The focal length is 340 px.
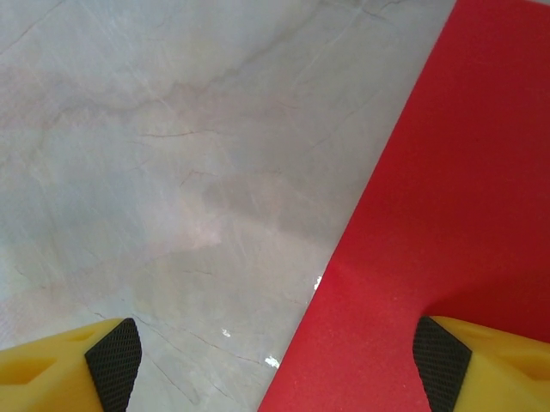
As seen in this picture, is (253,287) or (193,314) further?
(193,314)

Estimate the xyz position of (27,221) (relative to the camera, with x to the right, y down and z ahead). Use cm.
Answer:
(-16.8, 1.0, 23.0)

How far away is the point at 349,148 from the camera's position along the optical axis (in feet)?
0.305

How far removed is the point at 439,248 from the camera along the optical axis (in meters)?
0.086

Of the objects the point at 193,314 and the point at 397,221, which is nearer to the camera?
the point at 397,221

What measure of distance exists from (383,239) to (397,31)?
5.3cm

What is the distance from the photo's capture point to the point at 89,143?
0.164 metres

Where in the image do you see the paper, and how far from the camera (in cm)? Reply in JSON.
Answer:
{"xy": [447, 197], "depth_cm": 8.2}

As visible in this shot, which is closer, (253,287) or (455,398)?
(455,398)

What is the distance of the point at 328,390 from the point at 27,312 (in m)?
0.269

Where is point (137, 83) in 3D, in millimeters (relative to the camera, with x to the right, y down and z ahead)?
(-53, -50, 135)

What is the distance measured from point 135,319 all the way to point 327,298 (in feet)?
0.390

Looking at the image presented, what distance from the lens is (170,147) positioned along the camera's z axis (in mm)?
132

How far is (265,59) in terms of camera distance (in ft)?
0.330

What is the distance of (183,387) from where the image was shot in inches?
6.63

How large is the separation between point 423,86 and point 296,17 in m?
0.040

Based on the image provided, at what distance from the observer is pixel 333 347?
0.111 meters

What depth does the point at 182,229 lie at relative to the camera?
0.140m
